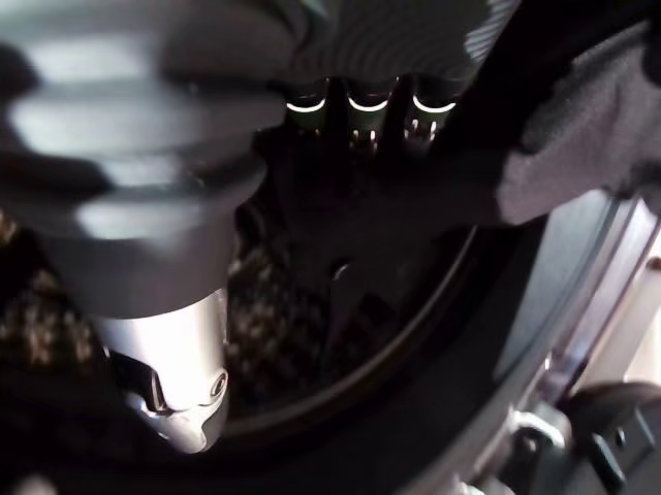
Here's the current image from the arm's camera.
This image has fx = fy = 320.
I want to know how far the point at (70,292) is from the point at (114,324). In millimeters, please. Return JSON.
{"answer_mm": 10}
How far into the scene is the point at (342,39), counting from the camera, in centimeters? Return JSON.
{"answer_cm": 6.2}
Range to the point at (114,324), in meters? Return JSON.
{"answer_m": 0.065}
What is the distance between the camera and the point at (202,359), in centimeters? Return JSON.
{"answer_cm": 7.6}
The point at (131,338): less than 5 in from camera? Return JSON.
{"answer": true}
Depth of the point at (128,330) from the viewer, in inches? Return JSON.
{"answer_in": 2.6}
